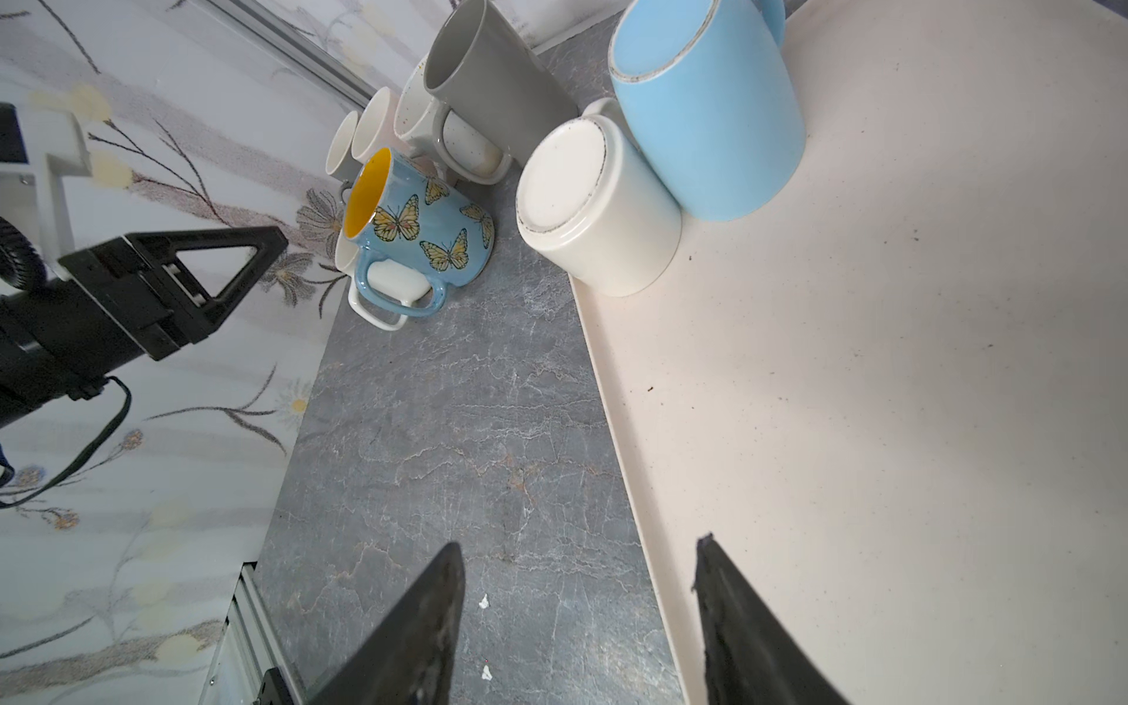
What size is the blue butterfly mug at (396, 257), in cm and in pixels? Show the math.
Real span: about 12.2 cm
Edges: (369, 300), (445, 183)
Span in the image = sqrt((445 - 369)^2 + (300 - 183)^2) = 140 px
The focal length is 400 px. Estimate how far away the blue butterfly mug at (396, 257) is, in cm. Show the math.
Distance = focal length * real span / span in the image = 400 * 12.2 / 140 = 34.9 cm
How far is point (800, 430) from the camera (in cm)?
19.6
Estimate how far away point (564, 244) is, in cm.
22.4
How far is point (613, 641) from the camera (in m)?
0.23
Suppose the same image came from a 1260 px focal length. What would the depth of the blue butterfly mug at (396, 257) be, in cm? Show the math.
Distance = focal length * real span / span in the image = 1260 * 12.2 / 140 = 109.8 cm
